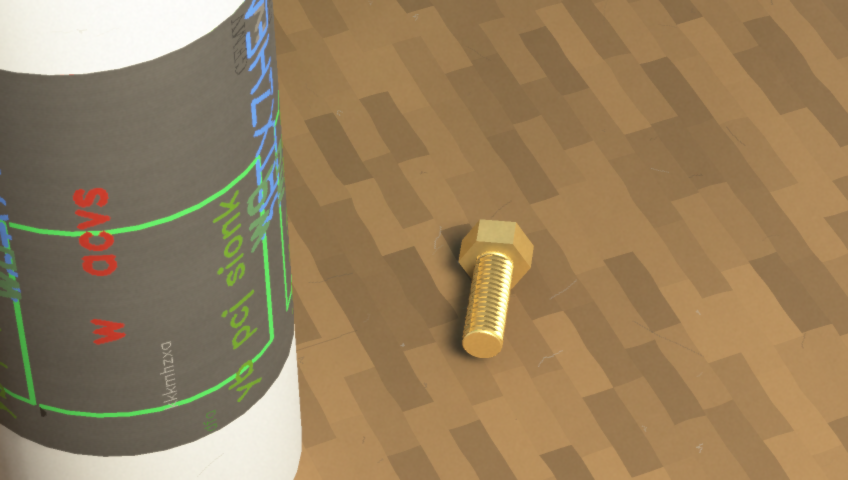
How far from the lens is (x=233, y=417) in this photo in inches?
24.11

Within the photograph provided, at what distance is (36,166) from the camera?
0.55 metres

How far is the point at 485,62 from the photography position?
758 millimetres

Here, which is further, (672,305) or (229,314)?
(672,305)

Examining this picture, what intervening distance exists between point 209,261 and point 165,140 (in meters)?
0.04

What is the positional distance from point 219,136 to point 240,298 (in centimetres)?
4.8

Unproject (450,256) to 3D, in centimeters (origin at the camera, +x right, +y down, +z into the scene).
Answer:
(0.7, 0.4, 70.5)

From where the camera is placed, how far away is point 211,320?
1.928 ft

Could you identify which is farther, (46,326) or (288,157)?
(288,157)

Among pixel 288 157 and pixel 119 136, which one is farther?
pixel 288 157

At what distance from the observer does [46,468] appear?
614 mm

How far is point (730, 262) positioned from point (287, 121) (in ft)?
0.41

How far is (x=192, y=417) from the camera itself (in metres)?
0.60

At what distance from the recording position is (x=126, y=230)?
0.56 meters

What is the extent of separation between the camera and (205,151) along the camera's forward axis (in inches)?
21.88

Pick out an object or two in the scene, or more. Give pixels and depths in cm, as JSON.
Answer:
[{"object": "bolt", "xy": [492, 281], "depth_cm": 68.2}]

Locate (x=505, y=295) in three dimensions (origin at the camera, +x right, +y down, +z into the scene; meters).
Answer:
(0.020, 0.014, 0.681)
